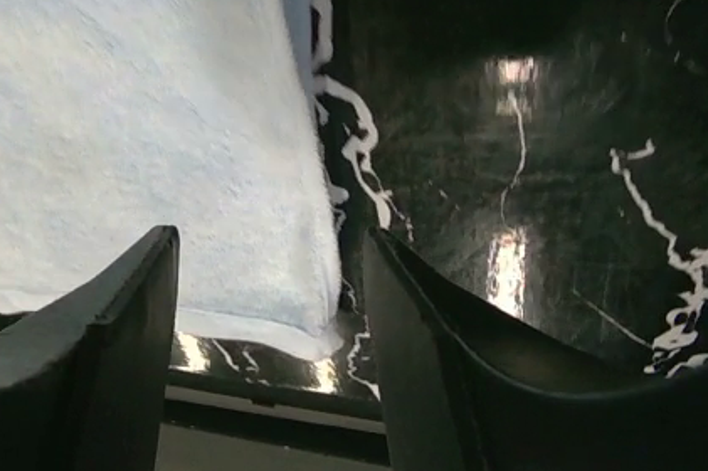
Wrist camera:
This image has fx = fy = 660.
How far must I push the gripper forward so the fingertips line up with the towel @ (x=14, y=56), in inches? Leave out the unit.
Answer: 3.3
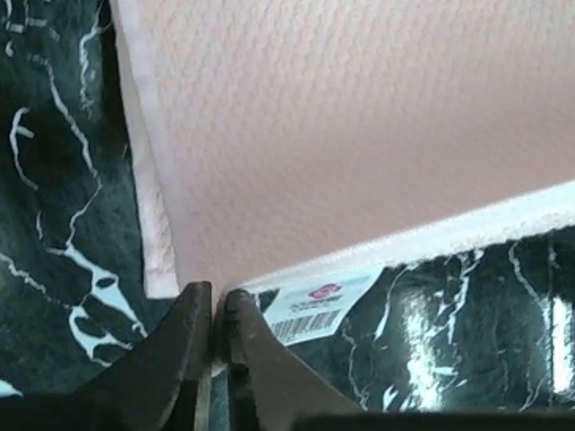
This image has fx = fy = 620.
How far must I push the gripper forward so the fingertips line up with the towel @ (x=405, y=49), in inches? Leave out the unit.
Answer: 4.1
